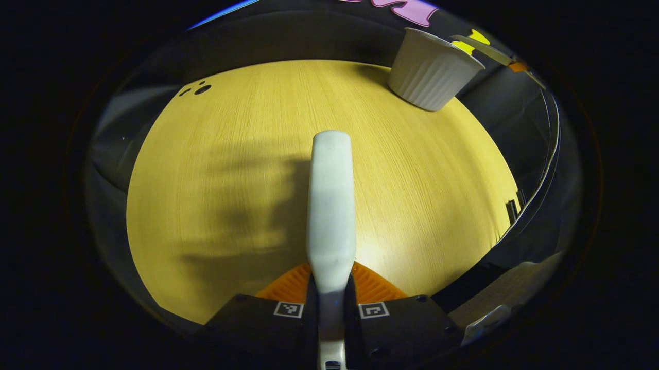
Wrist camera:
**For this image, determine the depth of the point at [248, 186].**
Depth: 19.1 cm.

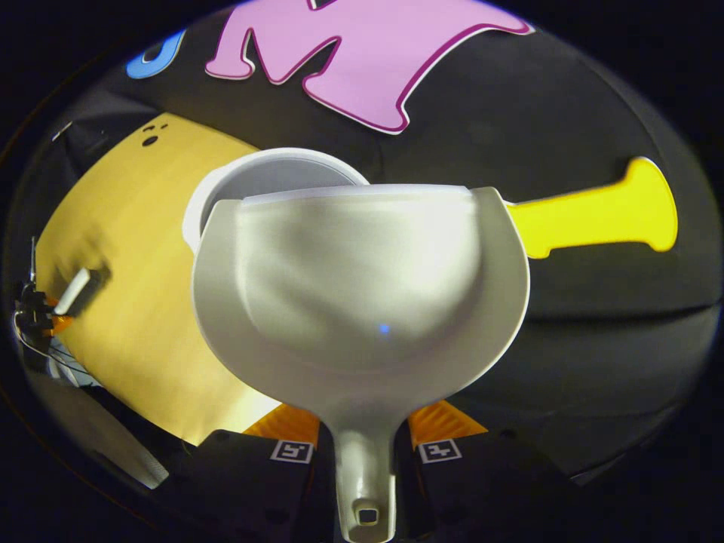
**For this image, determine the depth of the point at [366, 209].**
Depth: 16.4 cm.

